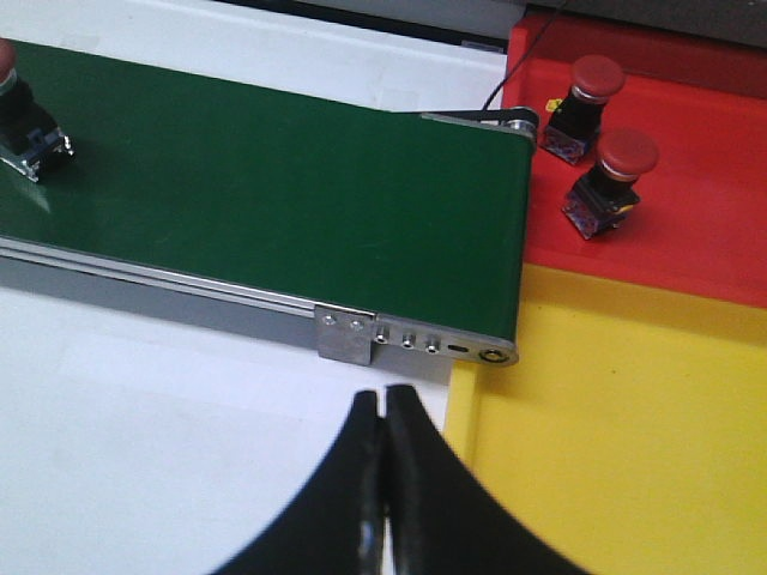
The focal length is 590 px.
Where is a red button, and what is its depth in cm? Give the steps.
Location: (597, 74)
Edges: (572, 76), (624, 76)
Span in pixels = 624 - 572 = 52 px
Actual span ≈ 3.6 cm
Depth = focal length × actual span / span in pixels = 590 × 3.6 / 52 = 40.8 cm
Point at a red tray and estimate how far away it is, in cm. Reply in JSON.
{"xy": [693, 238], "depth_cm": 43.9}
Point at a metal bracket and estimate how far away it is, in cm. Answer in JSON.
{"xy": [344, 330], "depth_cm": 33.5}
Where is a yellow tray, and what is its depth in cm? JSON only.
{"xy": [621, 437], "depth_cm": 36.0}
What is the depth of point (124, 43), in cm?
51.0
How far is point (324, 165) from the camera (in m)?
0.368
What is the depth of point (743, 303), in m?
0.376
